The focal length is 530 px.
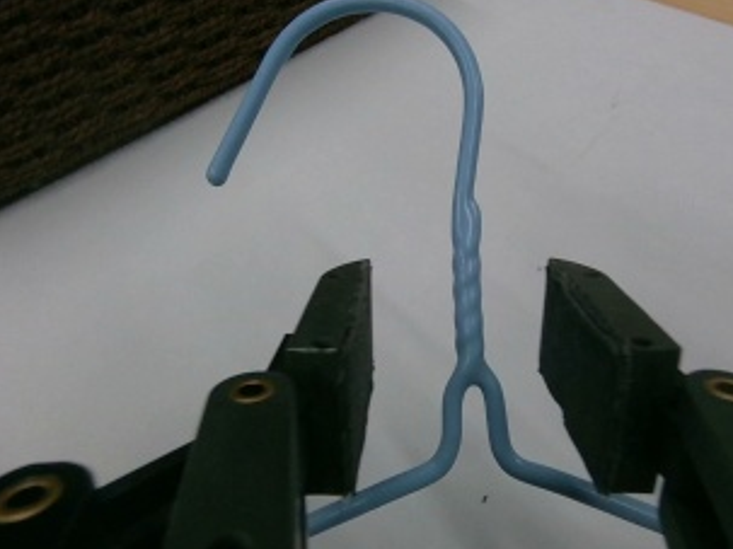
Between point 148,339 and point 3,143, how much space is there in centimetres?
12.6

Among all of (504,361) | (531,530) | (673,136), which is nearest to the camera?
(531,530)

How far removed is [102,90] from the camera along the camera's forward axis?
265mm

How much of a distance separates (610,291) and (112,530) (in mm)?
78

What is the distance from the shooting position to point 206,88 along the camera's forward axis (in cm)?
29.4

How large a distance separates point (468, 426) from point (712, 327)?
8.9cm

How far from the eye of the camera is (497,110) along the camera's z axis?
256 millimetres

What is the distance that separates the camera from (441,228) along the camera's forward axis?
215 millimetres

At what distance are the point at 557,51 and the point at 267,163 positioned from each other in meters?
0.168

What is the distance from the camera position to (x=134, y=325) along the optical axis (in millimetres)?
214

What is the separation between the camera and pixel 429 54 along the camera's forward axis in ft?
0.975

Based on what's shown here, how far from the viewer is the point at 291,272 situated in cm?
21.6

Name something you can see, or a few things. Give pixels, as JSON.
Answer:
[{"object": "blue wire hanger", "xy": [465, 281]}]

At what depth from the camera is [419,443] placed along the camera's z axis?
0.533 ft

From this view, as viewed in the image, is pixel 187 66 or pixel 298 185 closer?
pixel 298 185

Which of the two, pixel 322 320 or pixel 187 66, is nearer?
pixel 322 320

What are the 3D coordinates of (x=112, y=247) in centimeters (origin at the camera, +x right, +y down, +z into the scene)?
(-11.2, -1.2, 24.4)

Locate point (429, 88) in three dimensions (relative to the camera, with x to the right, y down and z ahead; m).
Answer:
(0.034, -0.099, 0.277)
